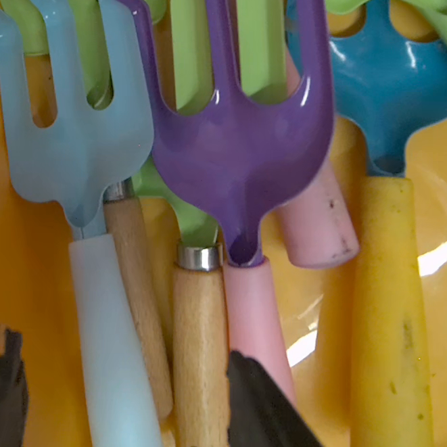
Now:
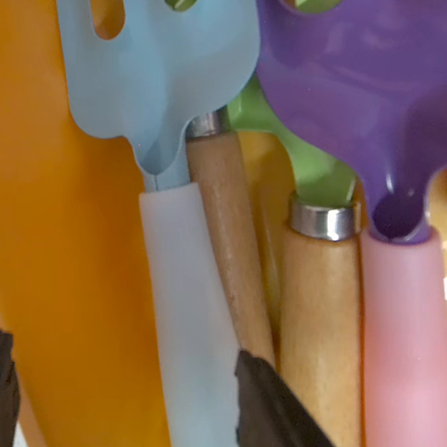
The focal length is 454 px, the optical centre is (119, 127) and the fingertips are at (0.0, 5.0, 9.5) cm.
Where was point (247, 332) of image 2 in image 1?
[149, 351]
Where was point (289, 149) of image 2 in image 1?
[175, 209]
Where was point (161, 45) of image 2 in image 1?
[85, 133]
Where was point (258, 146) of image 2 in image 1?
[154, 209]
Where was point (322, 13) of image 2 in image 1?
[193, 115]
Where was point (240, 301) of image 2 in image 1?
[143, 326]
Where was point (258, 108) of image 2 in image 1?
[153, 180]
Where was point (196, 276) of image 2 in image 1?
[112, 303]
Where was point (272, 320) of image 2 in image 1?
[166, 340]
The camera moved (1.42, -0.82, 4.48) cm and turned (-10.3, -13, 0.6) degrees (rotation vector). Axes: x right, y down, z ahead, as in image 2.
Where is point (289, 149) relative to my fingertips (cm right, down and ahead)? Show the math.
Same point in image 1: (175, 209)
Lens distortion: small, but non-square pixels can throw off triangulation
Estimated depth ≈ 12.5 cm
Right of the camera = (x - centre x) * depth / focal length = (289 - 119) * 12.5 / 454 = 4.7 cm
Down from the camera = (y - centre y) * depth / focal length = (149 - 127) * 12.5 / 454 = 0.6 cm
Offset = (right, down, depth) - fingertips = (4.7, 0.6, 12.5) - (0.0, 5.0, 9.5) = (4.7, -4.4, 3.0) cm
Between the fingers? no
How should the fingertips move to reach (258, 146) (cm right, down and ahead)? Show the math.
Same point in image 1: (154, 209)
Lens distortion: small, but non-square pixels can throw off triangulation
Estimated depth ≈ 14.0 cm
Right of the camera = (x - centre x) * depth / focal length = (258 - 119) * 14.0 / 454 = 4.3 cm
Down from the camera = (y - centre y) * depth / focal length = (146 - 127) * 14.0 / 454 = 0.6 cm
Offset = (right, down, depth) - fingertips = (4.3, 0.6, 14.0) - (0.0, 5.0, 9.5) = (4.3, -4.4, 4.5) cm
Between the fingers? no
